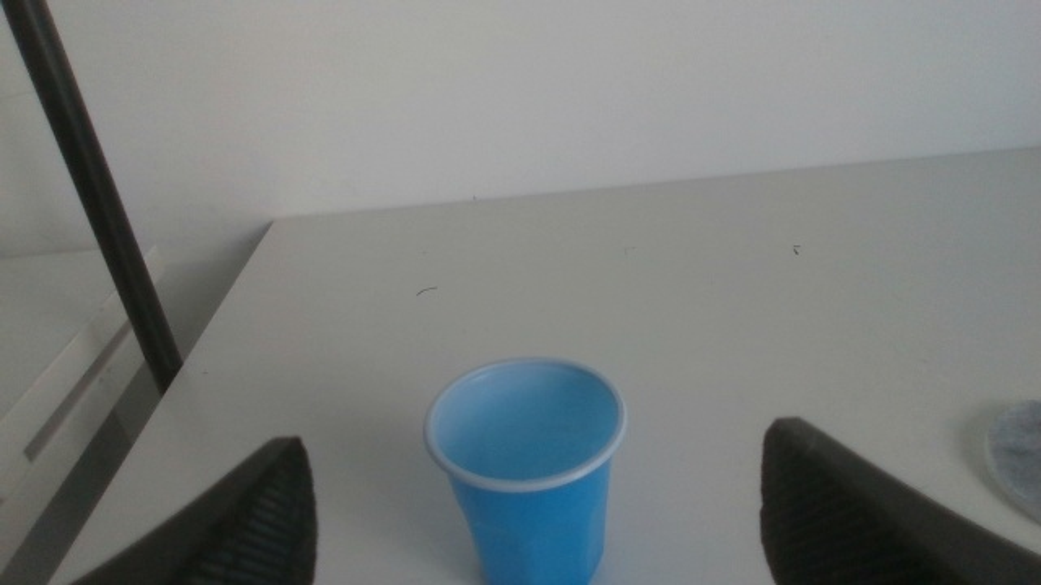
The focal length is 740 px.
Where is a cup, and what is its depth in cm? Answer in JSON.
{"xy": [526, 420], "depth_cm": 31.5}
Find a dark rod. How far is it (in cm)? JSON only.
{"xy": [135, 285], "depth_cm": 44.2}
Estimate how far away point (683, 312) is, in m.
0.471
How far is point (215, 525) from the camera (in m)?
0.088
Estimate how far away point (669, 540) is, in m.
0.315
